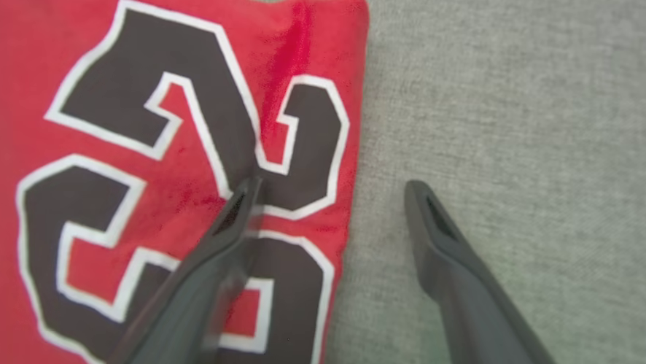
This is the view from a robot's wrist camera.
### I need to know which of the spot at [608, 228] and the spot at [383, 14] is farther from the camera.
the spot at [383, 14]

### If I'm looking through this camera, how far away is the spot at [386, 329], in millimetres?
~93 mm

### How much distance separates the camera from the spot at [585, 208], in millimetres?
~93 mm

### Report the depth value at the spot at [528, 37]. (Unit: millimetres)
~113 mm

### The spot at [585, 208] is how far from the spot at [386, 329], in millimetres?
~63 mm

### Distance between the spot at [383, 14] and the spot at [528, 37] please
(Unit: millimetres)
~49 mm

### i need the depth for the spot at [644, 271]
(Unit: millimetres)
~86 mm

